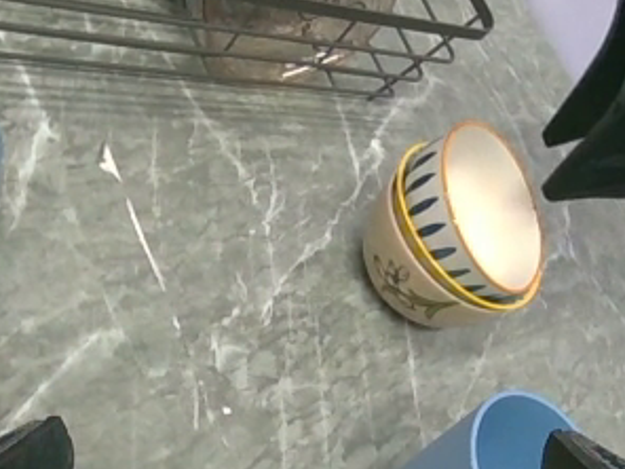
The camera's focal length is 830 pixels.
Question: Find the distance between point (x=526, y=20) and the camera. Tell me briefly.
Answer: Close to 0.951 meters.

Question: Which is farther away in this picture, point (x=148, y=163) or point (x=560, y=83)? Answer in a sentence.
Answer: Point (x=560, y=83) is the more distant one.

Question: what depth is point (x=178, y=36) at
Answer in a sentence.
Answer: I'd say 0.591 meters.

